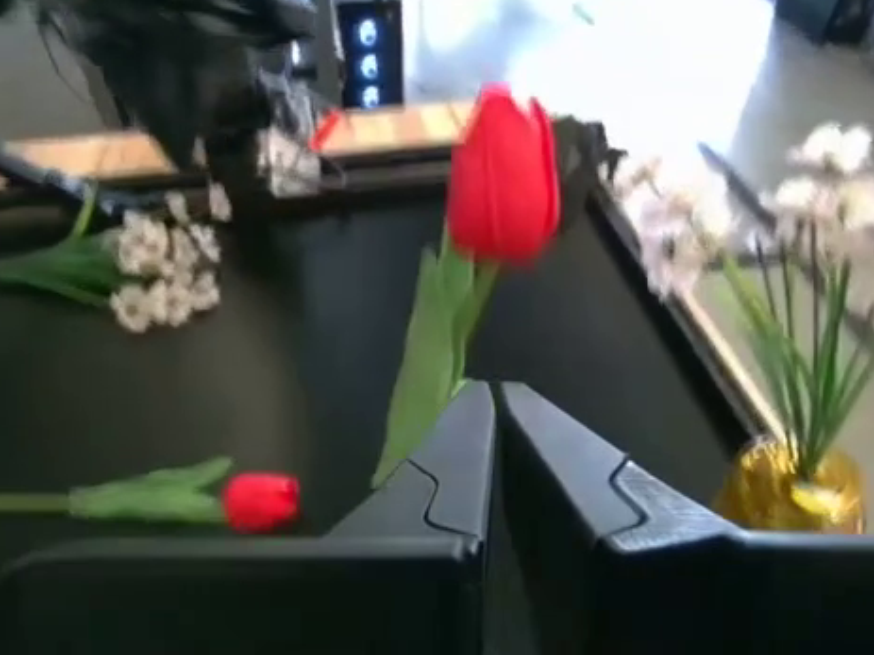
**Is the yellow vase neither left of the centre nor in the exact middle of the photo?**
yes

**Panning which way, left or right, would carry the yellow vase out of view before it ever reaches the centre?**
left

